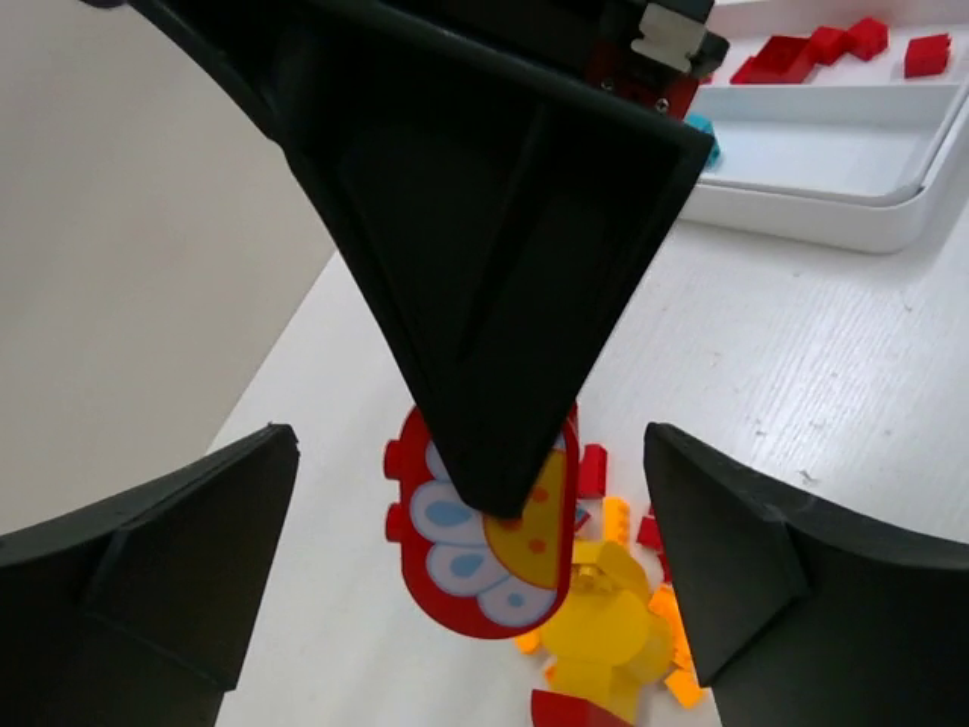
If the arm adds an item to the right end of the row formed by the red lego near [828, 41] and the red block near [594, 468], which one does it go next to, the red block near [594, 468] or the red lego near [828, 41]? The red lego.
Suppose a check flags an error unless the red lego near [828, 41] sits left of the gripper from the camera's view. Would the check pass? No.
